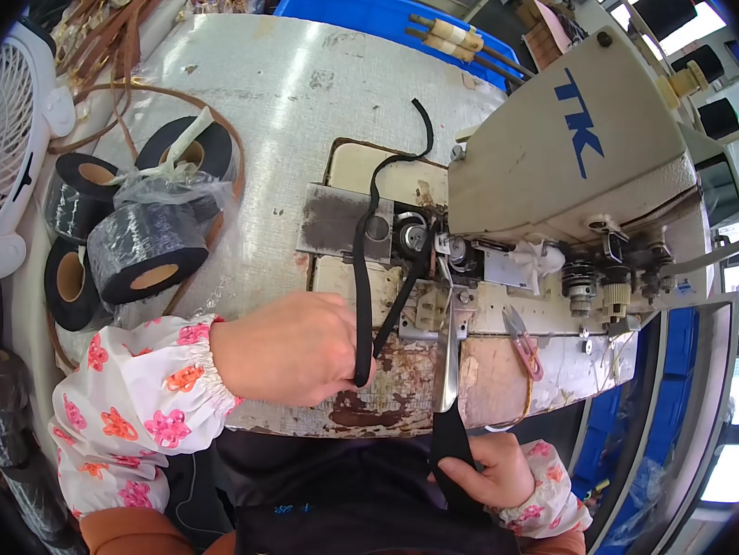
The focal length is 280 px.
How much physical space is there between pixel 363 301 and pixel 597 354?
0.46 metres

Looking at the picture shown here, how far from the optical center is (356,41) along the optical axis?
0.28 meters

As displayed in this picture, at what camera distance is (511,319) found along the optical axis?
293mm

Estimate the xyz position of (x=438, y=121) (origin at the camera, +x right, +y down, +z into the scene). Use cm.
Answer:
(8.4, -19.0, 30.1)

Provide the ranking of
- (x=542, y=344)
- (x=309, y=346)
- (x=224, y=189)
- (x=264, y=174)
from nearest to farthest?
(x=224, y=189)
(x=309, y=346)
(x=264, y=174)
(x=542, y=344)

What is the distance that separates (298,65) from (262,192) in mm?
171

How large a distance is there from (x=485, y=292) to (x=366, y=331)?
0.564 ft

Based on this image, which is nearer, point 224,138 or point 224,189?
point 224,189

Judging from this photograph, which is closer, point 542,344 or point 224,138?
point 224,138

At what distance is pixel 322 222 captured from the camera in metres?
0.24

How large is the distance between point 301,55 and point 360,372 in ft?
1.14

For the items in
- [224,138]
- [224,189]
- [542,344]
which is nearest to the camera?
[224,189]

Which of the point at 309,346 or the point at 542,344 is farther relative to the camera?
the point at 542,344

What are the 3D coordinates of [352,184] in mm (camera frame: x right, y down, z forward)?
(-16, -87, 256)

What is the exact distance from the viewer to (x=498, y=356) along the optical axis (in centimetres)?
28.5

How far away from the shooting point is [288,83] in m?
0.25

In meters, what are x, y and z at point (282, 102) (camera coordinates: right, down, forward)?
(-0.091, -0.181, 0.244)

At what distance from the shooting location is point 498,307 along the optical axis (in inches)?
11.49

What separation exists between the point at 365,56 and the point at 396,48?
5.9 cm

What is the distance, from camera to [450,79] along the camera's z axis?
1.055ft

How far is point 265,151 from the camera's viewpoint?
0.772 feet

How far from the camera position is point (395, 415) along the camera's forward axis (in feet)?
0.81
